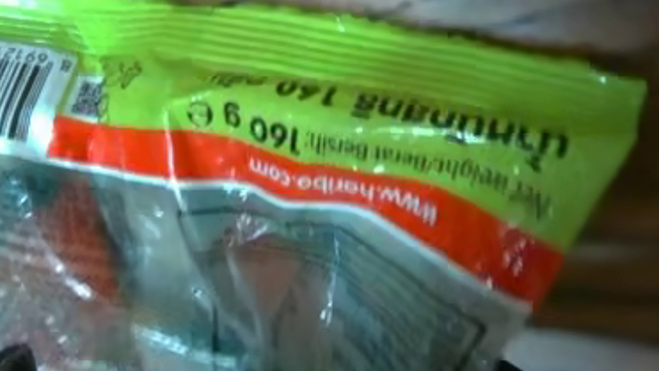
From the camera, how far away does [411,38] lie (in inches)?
3.89

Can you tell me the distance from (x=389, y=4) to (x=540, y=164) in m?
0.04

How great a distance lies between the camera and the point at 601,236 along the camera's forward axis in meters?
0.10

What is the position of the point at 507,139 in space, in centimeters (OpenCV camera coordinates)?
(2.4, -0.6, 8.3)

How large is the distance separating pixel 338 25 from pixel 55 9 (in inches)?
2.39

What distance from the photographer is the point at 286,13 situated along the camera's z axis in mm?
105

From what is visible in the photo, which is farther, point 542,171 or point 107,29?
point 107,29

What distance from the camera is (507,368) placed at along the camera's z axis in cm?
8.8

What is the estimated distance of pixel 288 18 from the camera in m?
0.10

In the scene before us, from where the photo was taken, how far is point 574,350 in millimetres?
109

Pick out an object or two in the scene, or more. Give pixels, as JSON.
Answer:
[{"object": "green bag", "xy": [267, 206]}]

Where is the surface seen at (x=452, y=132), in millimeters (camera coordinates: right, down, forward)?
(17, -7, 83)

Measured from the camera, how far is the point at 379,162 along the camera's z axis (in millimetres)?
83

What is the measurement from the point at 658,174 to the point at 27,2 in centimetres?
12.2

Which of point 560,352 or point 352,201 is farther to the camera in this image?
point 560,352

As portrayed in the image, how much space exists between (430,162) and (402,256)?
1.4cm

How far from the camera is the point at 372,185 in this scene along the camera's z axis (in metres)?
0.08
